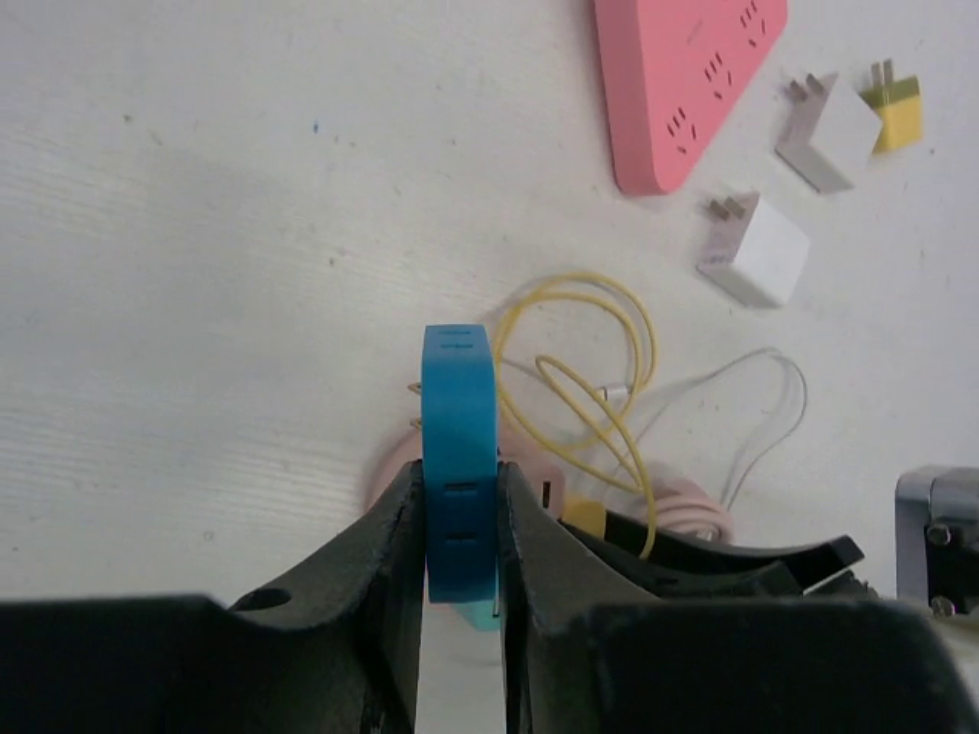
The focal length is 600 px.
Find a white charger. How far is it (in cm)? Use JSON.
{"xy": [756, 253], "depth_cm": 36.5}
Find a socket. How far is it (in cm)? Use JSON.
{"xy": [681, 61], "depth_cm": 31.8}
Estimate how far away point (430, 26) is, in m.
0.298
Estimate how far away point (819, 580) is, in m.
0.217
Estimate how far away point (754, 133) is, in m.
0.394
